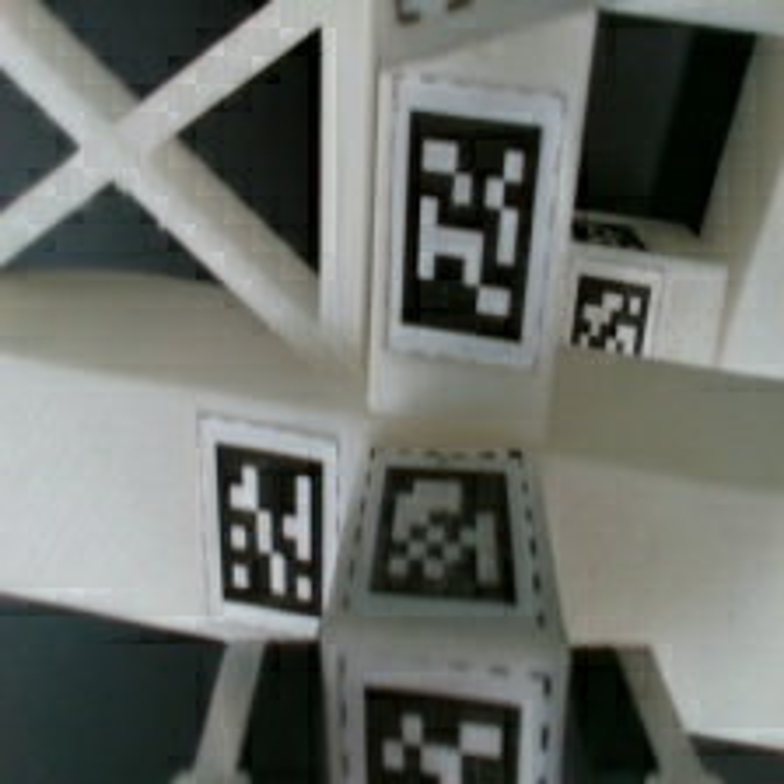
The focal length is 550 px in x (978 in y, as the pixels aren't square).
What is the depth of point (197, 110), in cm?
9.0
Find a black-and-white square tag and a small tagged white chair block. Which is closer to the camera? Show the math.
Black-and-white square tag: at (474, 166), depth ≈ 8.3 cm
Small tagged white chair block: at (446, 649), depth ≈ 6.3 cm
Comparison: 6.3 < 8.3
Closer: small tagged white chair block
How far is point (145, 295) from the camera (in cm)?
11.3
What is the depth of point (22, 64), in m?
0.09
